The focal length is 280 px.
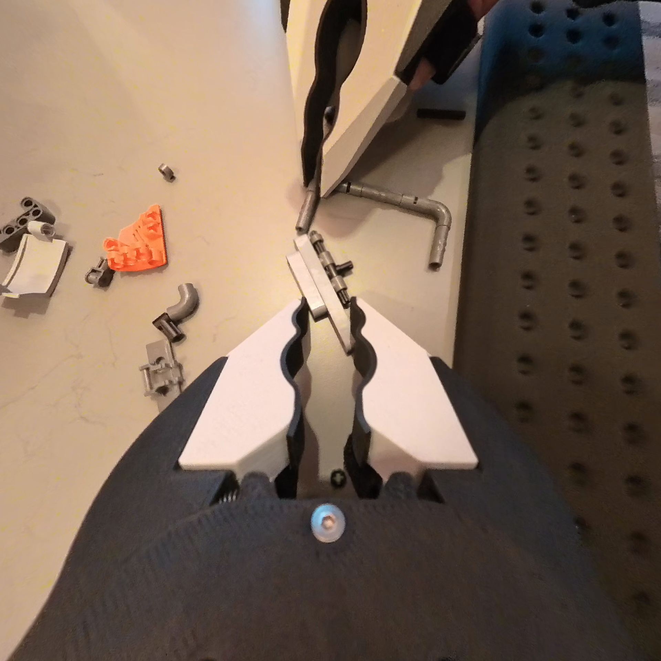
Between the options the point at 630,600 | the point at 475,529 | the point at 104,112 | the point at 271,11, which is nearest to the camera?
the point at 475,529

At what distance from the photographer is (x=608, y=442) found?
0.403 feet

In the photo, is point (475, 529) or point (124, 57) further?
point (124, 57)

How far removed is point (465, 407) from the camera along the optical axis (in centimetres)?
7.6

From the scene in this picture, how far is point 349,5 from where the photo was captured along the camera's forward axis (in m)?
0.12

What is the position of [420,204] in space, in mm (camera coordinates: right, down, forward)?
(54, -76, 166)

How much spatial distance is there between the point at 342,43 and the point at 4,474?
26.5 cm

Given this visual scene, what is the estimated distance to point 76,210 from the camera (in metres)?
0.16

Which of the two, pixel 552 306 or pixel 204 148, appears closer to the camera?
pixel 552 306

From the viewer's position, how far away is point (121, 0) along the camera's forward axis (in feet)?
0.66

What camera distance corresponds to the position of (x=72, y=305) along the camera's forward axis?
0.15m

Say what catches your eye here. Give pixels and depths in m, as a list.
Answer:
- flat grey plate assembly (316, 286): 0.152 m
- small grey tube (306, 211): 0.163 m
- beige table (214, 107): 0.183 m

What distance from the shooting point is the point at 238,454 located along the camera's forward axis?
64 millimetres

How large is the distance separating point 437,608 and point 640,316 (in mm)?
174

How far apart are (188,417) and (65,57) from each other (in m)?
0.28

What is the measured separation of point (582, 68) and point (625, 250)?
124mm

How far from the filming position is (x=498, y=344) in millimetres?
135

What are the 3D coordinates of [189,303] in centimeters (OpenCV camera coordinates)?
(-7.4, -1.4, 14.6)
